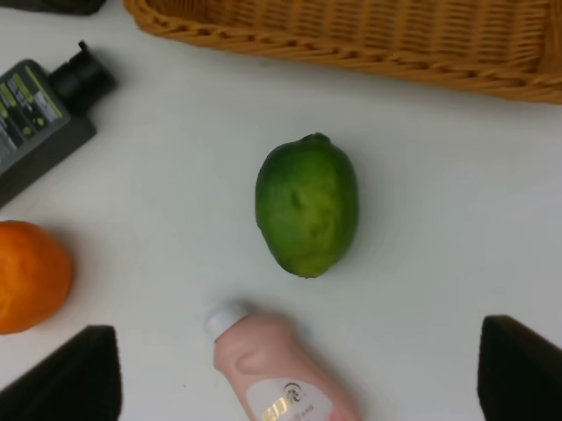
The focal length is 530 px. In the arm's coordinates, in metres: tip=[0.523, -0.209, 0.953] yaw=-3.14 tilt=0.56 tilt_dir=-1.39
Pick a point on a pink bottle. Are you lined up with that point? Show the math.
Pink bottle: pixel (277, 383)
Where the gripper would land: (328, 317)
Offset right in the picture ≈ -0.029 m
Offset up in the picture ≈ -0.037 m
Picture right, in the arm's axes = (cos(yaw), sin(yaw)) = (cos(-3.14), sin(-3.14)) = (-1.000, -0.002)
Picture up, in the arm's axes = (-sin(yaw), cos(yaw)) = (0.002, -1.000)
Move = offset right · picture right + offset up · picture up = -0.029 · (-1.000, -0.002) + (-0.037) · (0.002, -1.000) = (0.029, 0.037) m
Goal = tip + move = (0.523, -0.209) + (0.029, 0.037) = (0.552, -0.172) m
Length of the move = √(0.029² + 0.037²) = 0.047 m
Lined up (within 0.02 m)? 0.047 ≥ 0.02, so no
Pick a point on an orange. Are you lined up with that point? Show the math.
Orange: pixel (36, 265)
Where the gripper would land: (328, 317)
Offset right in the picture ≈ -0.177 m
Offset up in the picture ≈ 0.034 m
Picture right, in the arm's axes = (cos(yaw), sin(yaw)) = (cos(-3.14), sin(-3.14)) = (-1.000, -0.002)
Picture up, in the arm's axes = (-sin(yaw), cos(yaw)) = (0.002, -1.000)
Move = offset right · picture right + offset up · picture up = -0.177 · (-1.000, -0.002) + 0.034 · (0.002, -1.000) = (0.177, -0.034) m
Goal = tip + move = (0.523, -0.209) + (0.177, -0.034) = (0.700, -0.243) m
Length of the move = √(0.177² + (-0.034)²) = 0.180 m
Lined up (within 0.02 m)? 0.180 ≥ 0.02, so no
